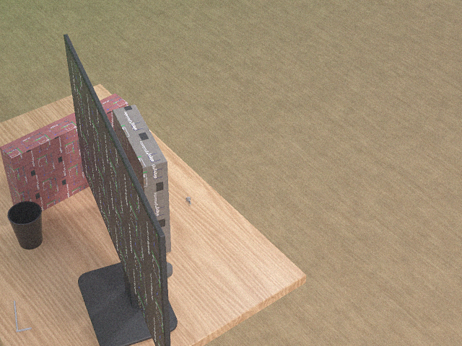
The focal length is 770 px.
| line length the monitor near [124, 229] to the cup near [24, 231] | 0.41 m |
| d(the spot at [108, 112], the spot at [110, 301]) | 0.47 m |
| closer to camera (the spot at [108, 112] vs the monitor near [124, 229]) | The monitor near [124, 229] |
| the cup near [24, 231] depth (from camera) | 1.72 m |
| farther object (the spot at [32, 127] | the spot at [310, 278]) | The spot at [310, 278] |
